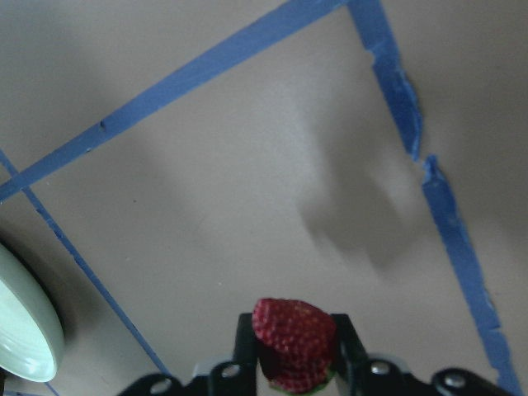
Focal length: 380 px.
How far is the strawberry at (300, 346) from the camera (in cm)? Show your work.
Physical span ≈ 2.6 cm
Opposite edges: (259, 344), (334, 348)
Apparent span = sqrt((334 - 259)^2 + (348 - 344)^2) = 75 px
Depth = focal length * physical span / apparent span = 380 * 2.6 / 75 = 13.2 cm
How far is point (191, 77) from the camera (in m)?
0.158
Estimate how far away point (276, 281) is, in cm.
19.9
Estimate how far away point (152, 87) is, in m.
0.169
